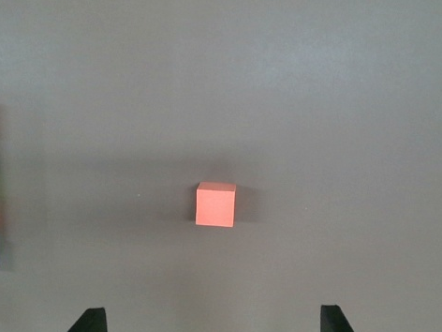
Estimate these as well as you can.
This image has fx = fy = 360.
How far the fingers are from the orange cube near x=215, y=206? 426 millimetres
